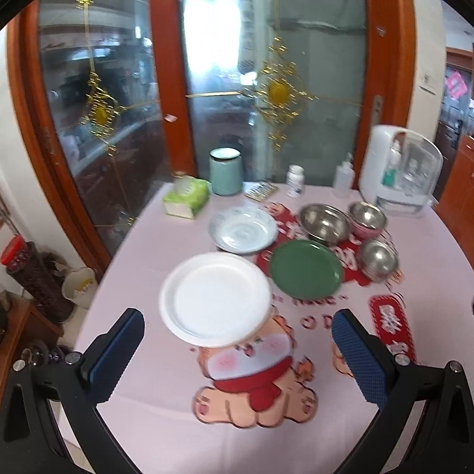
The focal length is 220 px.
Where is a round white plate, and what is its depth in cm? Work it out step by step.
Position in the image: (215, 298)
Edge pixels: (159, 299), (271, 299)
Apparent size = 271 - 159 = 112 px
Physical size ≈ 23.7 cm
Depth = focal length * physical size / apparent size = 220 * 23.7 / 112 = 46.6 cm
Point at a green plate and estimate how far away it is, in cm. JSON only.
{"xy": [305, 269], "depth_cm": 50.2}
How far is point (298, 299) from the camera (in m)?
0.451
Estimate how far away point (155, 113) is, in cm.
68.2
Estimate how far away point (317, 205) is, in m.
0.597
